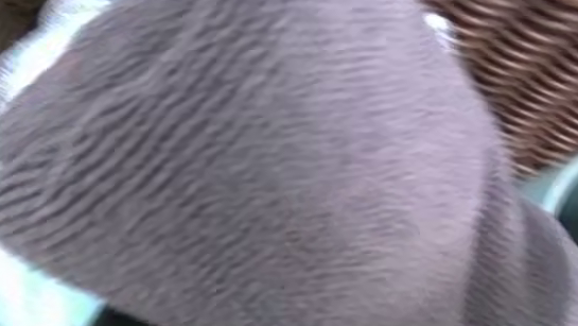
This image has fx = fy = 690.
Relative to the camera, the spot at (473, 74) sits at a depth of 24.8 centimeters.
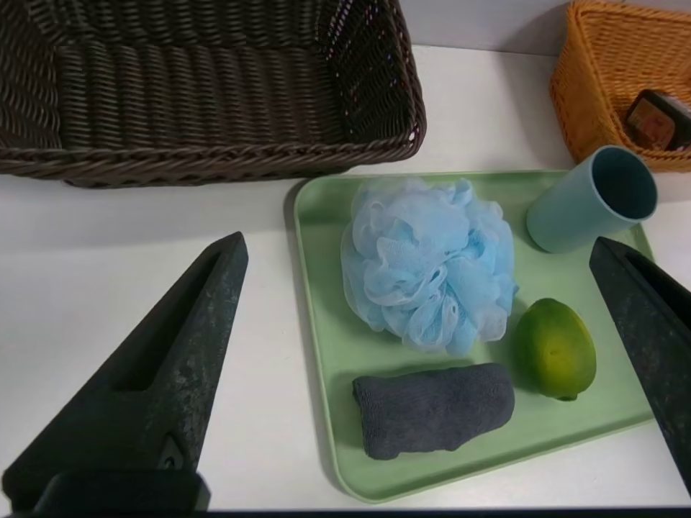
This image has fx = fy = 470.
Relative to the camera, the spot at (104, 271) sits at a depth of 36.1 centimeters.
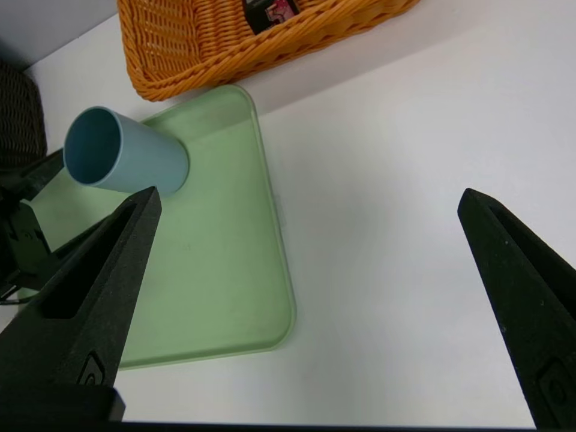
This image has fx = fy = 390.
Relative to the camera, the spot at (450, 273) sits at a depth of 31.5 centimeters.
